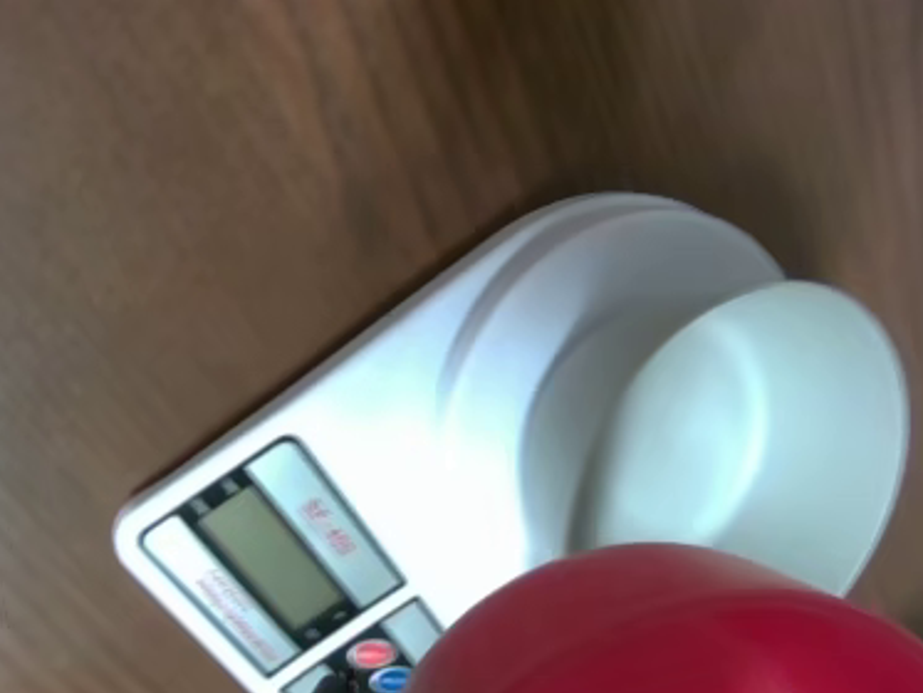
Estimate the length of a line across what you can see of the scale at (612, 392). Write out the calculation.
Physical size ≈ 22.5 cm
Edge pixels: (114, 538), (894, 351)
Size in pixels = √((894 - 114)² + (538 - 351)²) = 802 px
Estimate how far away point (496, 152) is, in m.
0.25
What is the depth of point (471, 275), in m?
0.24
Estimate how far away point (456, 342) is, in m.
0.24
